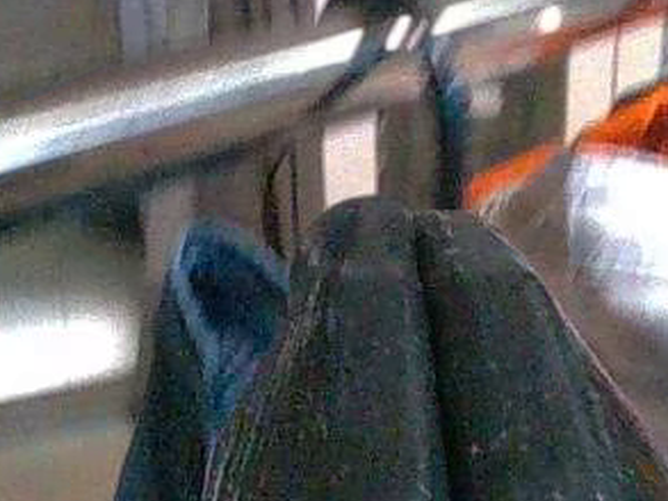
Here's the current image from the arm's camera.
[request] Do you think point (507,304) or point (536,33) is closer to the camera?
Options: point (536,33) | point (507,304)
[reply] point (507,304)
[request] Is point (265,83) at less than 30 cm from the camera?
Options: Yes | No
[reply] Yes
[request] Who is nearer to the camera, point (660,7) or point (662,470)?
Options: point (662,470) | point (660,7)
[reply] point (662,470)
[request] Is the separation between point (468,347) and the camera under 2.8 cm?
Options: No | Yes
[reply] No
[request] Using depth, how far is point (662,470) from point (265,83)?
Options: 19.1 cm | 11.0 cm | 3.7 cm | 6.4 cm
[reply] 11.0 cm
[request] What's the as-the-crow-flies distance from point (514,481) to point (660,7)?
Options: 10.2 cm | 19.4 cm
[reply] 19.4 cm
